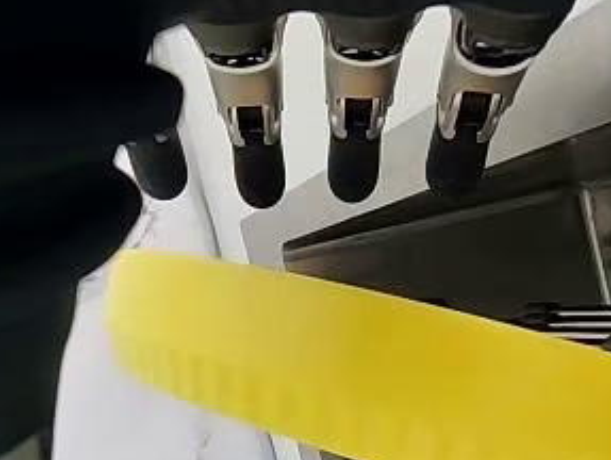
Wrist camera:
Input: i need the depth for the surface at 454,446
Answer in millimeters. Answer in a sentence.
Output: The camera sees the surface at 454,446 at a depth of 112 mm.
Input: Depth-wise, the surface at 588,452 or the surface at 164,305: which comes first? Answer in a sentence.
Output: Looking at the surface at 588,452 and the surface at 164,305, what sits nearer the lens is the surface at 588,452.
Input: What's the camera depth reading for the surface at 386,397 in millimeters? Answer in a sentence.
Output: From the lens, the surface at 386,397 is about 115 mm away.
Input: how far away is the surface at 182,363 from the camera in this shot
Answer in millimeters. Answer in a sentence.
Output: The estimated depth of the surface at 182,363 from the camera is 132 mm.
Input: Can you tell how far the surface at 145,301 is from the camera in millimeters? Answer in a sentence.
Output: The surface at 145,301 lies at roughly 138 mm from the camera.
